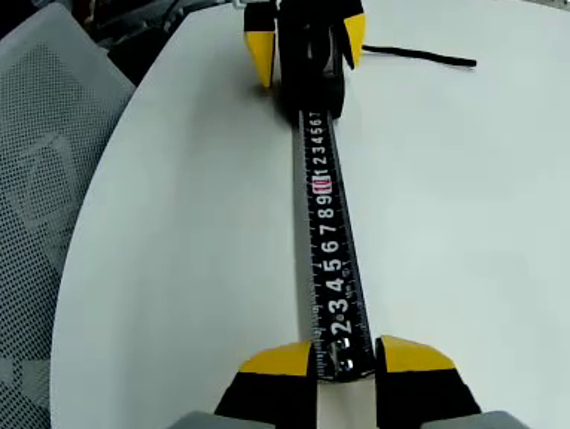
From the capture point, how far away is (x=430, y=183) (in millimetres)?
185

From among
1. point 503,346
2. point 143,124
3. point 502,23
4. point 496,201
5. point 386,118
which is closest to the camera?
point 503,346

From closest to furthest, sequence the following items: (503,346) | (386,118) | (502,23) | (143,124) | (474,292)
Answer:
1. (503,346)
2. (474,292)
3. (386,118)
4. (143,124)
5. (502,23)

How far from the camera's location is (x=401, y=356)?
0.09 meters

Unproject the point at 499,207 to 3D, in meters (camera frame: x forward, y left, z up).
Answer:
(0.165, -0.133, 0.002)

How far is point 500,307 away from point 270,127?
203mm

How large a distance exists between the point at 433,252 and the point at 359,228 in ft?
0.15

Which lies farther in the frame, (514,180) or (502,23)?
(502,23)

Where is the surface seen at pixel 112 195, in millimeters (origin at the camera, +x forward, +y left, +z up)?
(228, 141, 12)

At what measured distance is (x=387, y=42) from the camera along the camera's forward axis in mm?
304

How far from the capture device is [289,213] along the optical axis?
19.1cm

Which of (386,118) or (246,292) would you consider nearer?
(246,292)

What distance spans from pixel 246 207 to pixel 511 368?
0.18 meters

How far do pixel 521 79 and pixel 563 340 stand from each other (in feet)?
0.89

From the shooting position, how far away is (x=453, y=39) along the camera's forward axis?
0.988 ft

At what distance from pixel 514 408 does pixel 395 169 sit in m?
0.16

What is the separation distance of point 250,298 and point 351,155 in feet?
0.38

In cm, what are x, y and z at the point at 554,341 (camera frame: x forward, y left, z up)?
(11.2, -13.7, -7.3)

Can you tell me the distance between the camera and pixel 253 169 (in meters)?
0.22

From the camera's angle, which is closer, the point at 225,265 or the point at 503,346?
the point at 503,346

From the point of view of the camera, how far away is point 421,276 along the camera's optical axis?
0.15 metres

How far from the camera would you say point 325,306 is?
0.441 feet

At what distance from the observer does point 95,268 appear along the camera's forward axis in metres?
0.19
